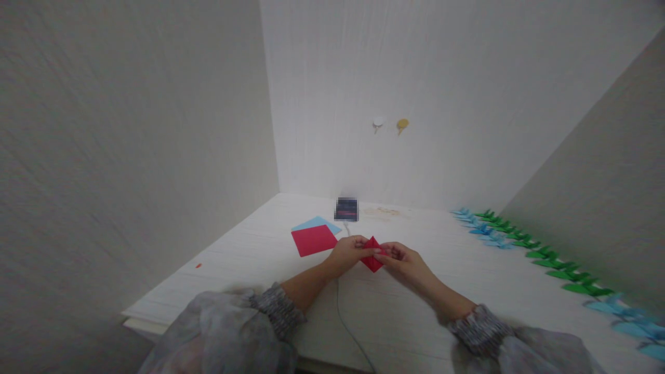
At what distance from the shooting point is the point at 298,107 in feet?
1.635

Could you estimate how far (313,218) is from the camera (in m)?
0.509

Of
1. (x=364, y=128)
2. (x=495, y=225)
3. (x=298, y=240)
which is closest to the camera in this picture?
(x=298, y=240)

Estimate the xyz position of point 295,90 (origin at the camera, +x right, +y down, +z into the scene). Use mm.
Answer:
(-110, -368, 471)

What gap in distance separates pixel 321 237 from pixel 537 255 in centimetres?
58.0

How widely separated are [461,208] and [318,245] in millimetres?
573

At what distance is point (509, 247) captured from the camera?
1.462 ft

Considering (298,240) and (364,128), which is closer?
(298,240)

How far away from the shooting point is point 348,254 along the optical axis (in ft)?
0.962

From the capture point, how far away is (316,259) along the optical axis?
1.192ft

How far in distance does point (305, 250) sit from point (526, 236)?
63.0 cm

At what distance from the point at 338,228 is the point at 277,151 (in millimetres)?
414

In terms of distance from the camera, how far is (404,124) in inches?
18.91

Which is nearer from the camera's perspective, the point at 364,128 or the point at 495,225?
the point at 364,128

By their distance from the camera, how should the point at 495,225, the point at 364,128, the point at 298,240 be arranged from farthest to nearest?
1. the point at 495,225
2. the point at 364,128
3. the point at 298,240

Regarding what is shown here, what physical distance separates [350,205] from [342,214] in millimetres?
89

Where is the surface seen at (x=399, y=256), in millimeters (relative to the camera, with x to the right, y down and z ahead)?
(136, 193, 335)

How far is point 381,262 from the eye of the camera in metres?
0.311

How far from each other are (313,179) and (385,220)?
0.326 metres

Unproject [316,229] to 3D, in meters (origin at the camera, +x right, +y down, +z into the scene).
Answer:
(-0.049, 0.164, 0.461)

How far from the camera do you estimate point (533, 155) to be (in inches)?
19.58

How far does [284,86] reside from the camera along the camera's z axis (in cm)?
47.2

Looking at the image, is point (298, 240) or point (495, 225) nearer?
point (298, 240)
